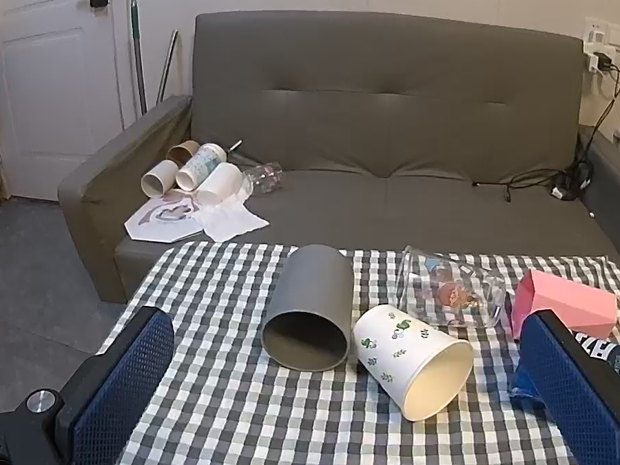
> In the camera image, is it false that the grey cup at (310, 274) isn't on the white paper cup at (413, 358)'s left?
yes
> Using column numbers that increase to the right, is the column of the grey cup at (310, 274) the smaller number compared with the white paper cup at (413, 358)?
yes
